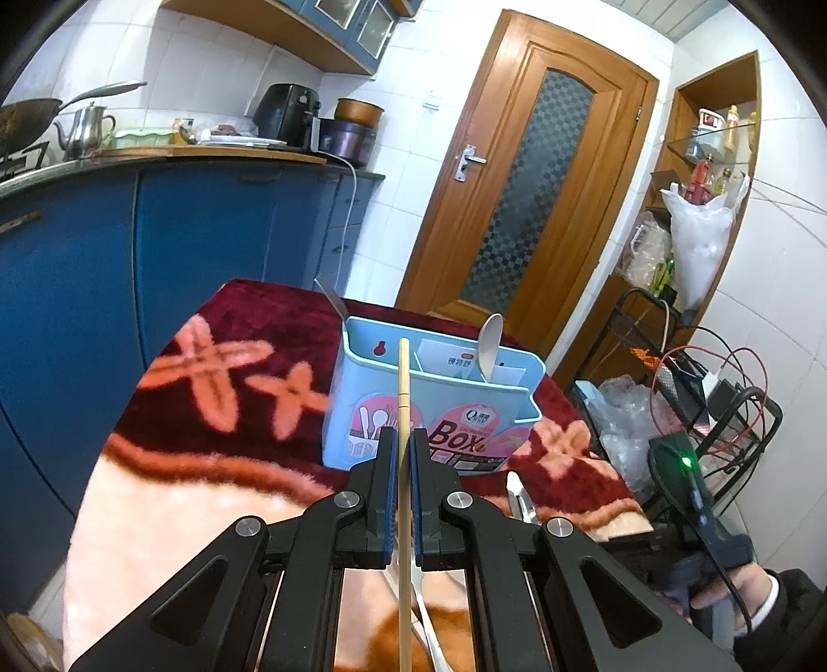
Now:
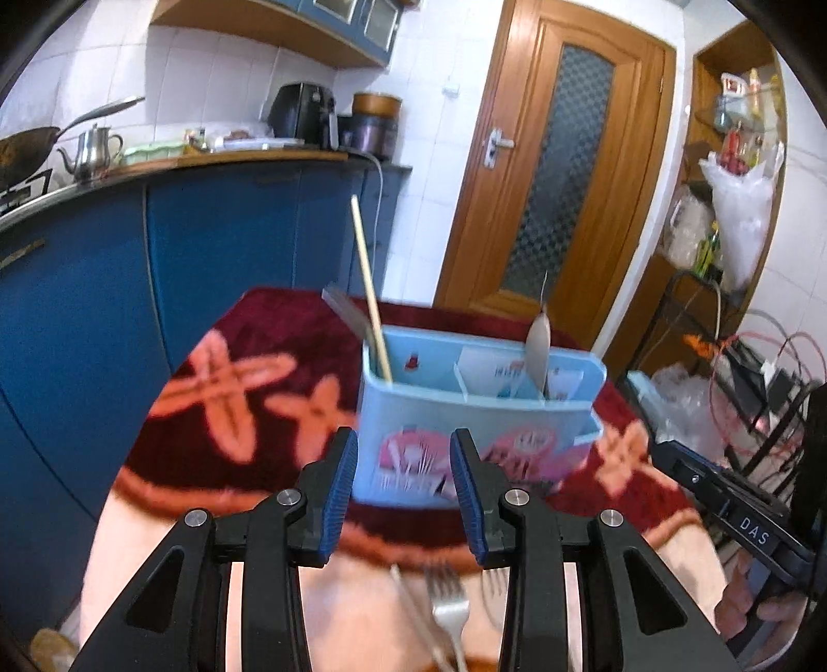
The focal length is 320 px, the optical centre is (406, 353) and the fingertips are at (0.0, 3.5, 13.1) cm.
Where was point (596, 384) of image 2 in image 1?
[537, 377]
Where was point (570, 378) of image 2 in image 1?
[514, 371]
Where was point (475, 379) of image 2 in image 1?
[432, 365]
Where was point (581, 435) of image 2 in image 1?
[521, 417]
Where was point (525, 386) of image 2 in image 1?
[474, 373]
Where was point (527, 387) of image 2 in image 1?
[476, 374]
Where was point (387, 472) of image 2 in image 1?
[356, 439]
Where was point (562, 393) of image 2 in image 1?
[506, 383]
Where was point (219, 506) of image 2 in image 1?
[206, 468]
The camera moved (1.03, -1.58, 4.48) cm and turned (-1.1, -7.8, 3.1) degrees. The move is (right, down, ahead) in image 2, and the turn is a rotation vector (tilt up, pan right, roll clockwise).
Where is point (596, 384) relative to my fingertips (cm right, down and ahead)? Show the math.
Match in image 1: (537, 377)
Lens distortion: too large to triangulate
Depth by eye ≈ 23.3 cm
Right of the camera ≈ 15.9 cm
Down from the camera ≈ 2.5 cm
Offset = (right, down, depth) - fingertips = (15.9, 2.5, 23.3) - (0.0, 3.5, 13.1) = (15.9, -1.0, 10.2) cm
Would closing now pinch that exact spot? no
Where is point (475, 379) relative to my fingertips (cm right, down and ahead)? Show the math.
Match in image 1: (432, 365)
Lens distortion: small
Corrected for the turn = (432, 365) rotated by (1.1, 7.8, -3.1) degrees = (477, 356)
Parallax in y = 356 - 379 = -23 px
Pixels from centre = 356 - 353 = 3 px
Depth = (focal length · move down - pixels from centre · move ahead) / parallax = (320 · (-1.58) - 3 · 4.48) / (-23) = (-505.6 - 13.44) / (-23) = -519.04 / (-23) = 22.6 cm
Right of the camera = (x - centre x) · depth / focal length = (475 - 406) · 22.6 / 320 = 4.9 cm
Down from the camera = (y - centre y) · depth / focal length = (379 - 353) · 22.6 / 320 = 1.8 cm
Offset = (right, down, depth) - fingertips = (4.9, 1.8, 22.6) - (0.0, 3.5, 13.1) = (4.9, -1.7, 9.5) cm
Would closing now pinch that exact spot? no
